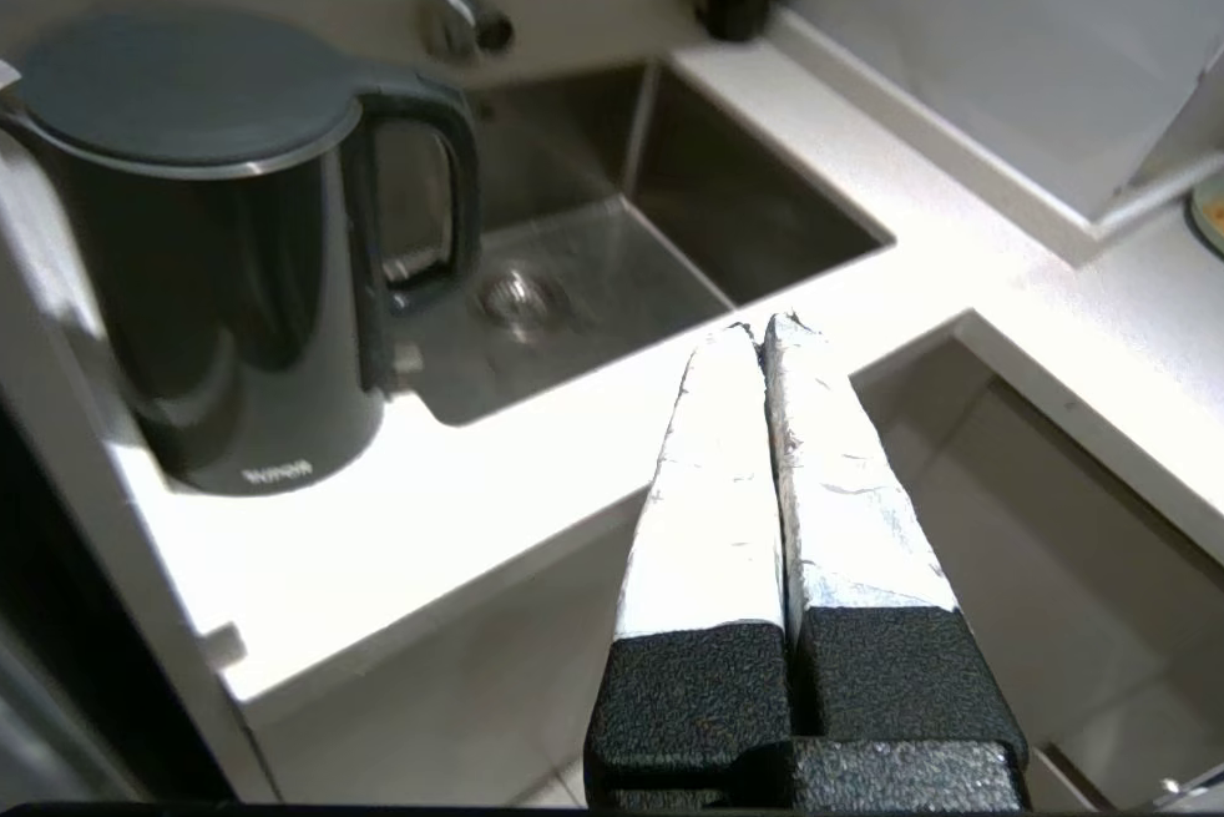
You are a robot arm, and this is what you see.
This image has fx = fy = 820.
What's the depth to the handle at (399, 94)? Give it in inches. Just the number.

15.2

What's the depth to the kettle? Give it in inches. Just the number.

12.9

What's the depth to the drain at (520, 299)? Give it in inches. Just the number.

37.9

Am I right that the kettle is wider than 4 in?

Yes.

